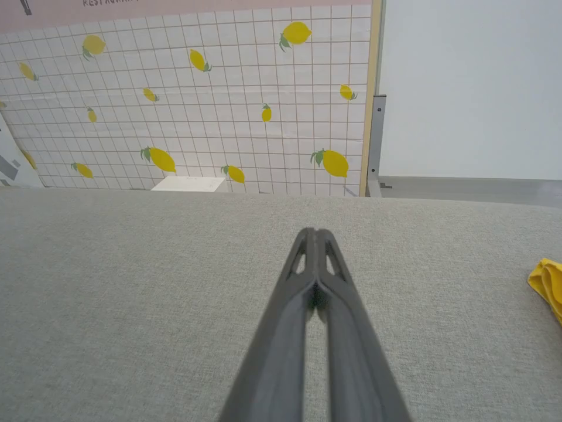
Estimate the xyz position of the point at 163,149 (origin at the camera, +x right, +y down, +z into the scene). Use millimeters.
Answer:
(-397, -210, 1013)

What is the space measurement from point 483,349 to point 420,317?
0.05 meters

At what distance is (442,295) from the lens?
0.24 metres

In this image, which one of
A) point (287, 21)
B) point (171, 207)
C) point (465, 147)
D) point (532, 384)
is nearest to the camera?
point (532, 384)

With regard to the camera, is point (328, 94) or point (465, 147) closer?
point (328, 94)

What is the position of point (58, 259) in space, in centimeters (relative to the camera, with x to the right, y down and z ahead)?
(-24.5, 5.3, 33.4)

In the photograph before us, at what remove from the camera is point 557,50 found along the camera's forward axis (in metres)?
0.74

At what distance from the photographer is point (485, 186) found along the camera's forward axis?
1013 millimetres

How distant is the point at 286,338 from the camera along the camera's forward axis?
6.6 centimetres

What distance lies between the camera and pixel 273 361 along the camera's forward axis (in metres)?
0.06

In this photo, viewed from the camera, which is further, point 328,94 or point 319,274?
point 328,94

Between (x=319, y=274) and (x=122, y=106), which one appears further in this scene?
(x=122, y=106)

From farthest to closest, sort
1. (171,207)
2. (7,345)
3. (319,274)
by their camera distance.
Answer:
(171,207) > (7,345) > (319,274)

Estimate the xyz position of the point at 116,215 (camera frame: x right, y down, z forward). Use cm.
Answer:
(-22.4, 0.6, 41.3)

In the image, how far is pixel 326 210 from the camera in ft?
1.27

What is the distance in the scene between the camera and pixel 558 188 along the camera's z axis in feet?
3.13

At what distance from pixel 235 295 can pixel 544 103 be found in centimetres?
111.4

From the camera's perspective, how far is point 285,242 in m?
0.32

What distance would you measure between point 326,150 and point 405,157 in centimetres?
33.8

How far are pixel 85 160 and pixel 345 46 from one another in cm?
99.1

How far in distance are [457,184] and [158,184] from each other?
1074 millimetres

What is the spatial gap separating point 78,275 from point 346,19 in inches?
29.93

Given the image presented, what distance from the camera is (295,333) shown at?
0.07 metres
